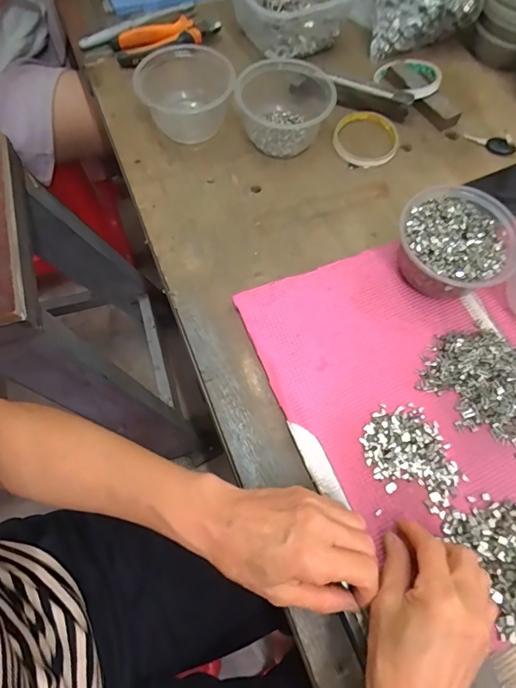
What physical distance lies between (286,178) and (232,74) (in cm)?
12.7

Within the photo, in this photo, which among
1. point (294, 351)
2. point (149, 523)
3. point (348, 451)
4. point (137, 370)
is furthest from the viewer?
point (137, 370)

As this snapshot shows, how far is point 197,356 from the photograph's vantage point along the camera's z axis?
41.9cm

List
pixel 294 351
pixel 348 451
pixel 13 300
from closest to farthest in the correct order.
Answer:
1. pixel 348 451
2. pixel 294 351
3. pixel 13 300

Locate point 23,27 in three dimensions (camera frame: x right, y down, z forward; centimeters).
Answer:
(-40.6, -54.9, 73.3)

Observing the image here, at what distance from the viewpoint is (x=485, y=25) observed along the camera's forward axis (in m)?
0.571

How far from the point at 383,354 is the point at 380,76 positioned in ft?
1.365

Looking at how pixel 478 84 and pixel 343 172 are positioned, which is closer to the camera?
pixel 343 172

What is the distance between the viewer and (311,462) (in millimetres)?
370

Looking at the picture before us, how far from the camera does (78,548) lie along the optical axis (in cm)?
45.1

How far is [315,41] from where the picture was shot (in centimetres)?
59.2

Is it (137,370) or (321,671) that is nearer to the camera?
(321,671)

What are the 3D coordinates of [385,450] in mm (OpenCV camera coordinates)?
(113, 94, 374)

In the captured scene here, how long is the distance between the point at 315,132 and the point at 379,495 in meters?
0.426

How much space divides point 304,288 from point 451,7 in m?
0.453

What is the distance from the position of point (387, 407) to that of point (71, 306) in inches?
34.92

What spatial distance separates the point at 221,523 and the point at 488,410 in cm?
26.4

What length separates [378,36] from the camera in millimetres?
592

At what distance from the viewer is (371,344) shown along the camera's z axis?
0.420 meters

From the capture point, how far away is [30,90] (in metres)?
0.750

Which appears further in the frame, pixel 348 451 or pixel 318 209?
pixel 318 209

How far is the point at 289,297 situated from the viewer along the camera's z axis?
436mm

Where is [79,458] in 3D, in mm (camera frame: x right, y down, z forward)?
(-138, 88, 327)
